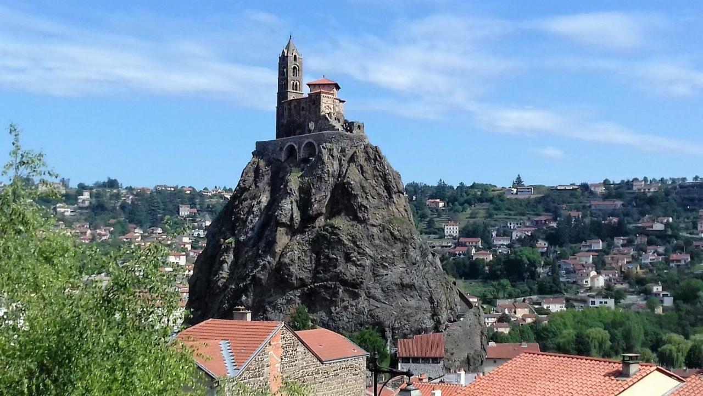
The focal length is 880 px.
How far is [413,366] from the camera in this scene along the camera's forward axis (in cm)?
7819

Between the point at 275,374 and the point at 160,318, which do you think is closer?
the point at 160,318

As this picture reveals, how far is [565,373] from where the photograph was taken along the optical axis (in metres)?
21.5

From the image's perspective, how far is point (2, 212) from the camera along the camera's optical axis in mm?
18844

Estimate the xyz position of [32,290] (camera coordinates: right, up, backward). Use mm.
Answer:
(-5906, -1714, -16266)

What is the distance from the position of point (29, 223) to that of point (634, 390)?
14195 mm

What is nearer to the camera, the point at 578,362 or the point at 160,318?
the point at 160,318

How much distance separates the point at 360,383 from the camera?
31234 millimetres

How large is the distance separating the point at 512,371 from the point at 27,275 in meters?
12.1

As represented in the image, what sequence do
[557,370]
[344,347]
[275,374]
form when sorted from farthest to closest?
[344,347] → [275,374] → [557,370]

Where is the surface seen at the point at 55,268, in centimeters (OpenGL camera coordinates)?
(-605, -143, -1797)

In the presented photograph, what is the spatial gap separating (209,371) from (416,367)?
190 ft

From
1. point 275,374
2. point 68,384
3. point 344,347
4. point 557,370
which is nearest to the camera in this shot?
point 68,384

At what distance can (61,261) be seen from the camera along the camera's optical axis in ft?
59.6

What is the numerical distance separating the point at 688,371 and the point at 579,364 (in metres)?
58.0

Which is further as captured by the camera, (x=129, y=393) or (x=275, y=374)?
(x=275, y=374)

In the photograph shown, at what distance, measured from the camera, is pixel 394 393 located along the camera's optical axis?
35.8m

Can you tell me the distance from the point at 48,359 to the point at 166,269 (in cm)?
367

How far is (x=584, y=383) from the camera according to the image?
20.8 metres

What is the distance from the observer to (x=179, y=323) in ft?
72.9

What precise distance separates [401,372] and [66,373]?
5.77 m

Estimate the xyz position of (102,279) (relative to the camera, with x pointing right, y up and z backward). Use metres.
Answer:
(-4.78, -1.57, -16.88)

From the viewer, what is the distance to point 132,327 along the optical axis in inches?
618
